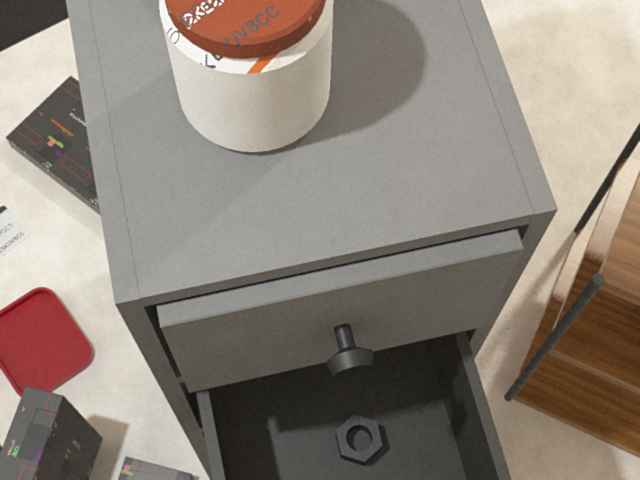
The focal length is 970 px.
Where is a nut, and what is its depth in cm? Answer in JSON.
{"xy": [358, 425], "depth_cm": 74.1}
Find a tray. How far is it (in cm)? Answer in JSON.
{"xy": [41, 342], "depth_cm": 110.1}
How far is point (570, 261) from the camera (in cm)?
113.6
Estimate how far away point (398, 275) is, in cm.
50.6
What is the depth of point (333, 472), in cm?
74.1
